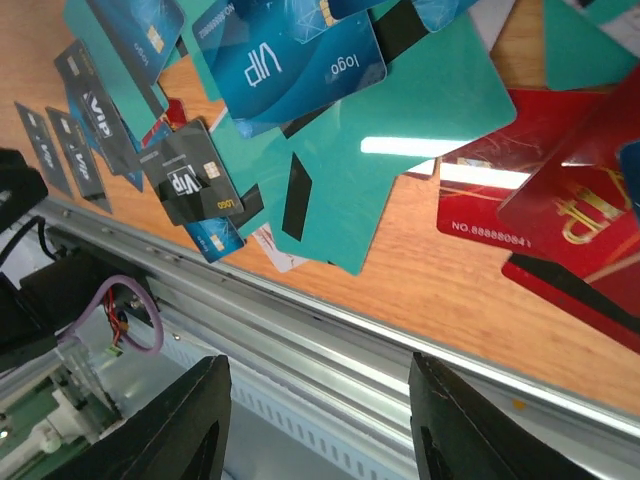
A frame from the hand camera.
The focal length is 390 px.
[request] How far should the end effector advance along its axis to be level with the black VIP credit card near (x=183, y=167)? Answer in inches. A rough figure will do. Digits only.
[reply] 6
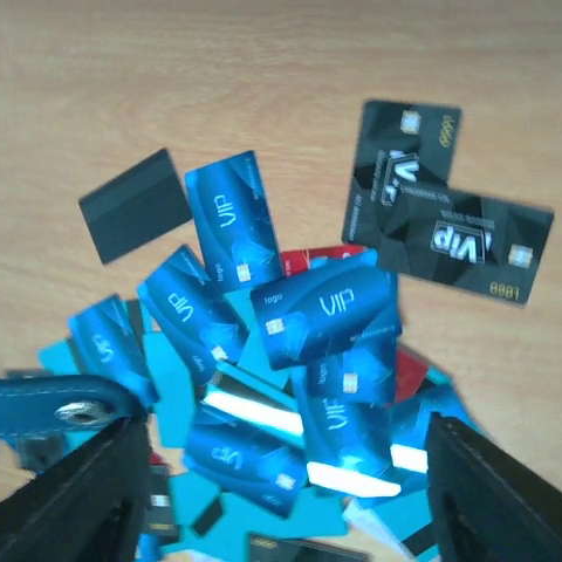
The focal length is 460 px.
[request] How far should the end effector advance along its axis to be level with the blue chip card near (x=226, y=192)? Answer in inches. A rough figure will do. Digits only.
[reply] 9
